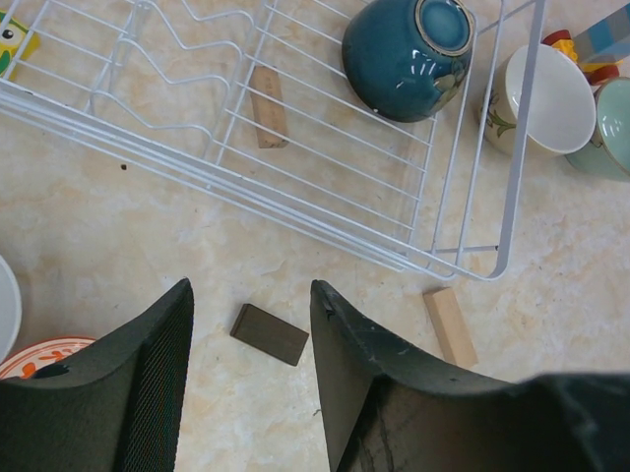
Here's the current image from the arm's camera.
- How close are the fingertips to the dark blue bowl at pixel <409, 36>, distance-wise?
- about 0.302 meters
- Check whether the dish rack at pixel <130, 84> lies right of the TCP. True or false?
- false
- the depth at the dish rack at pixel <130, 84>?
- about 0.369 meters
